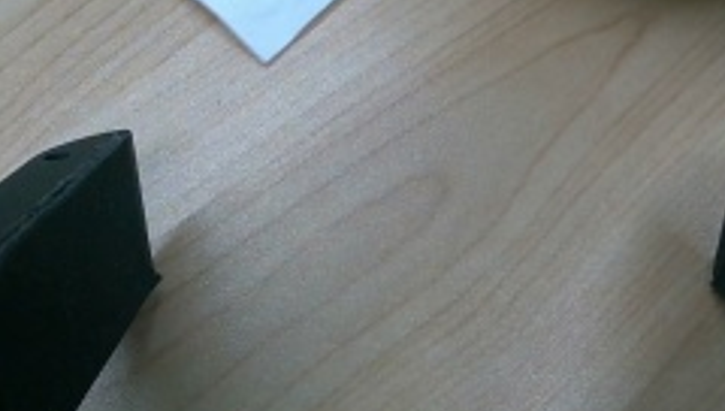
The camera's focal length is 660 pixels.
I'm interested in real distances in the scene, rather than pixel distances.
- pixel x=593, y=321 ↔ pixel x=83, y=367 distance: 69 millimeters.
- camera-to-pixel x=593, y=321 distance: 96 millimeters.
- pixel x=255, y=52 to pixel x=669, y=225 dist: 74 millimeters.
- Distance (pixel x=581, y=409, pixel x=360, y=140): 53 millimeters.
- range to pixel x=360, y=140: 108 millimeters.
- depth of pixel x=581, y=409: 91 millimeters.
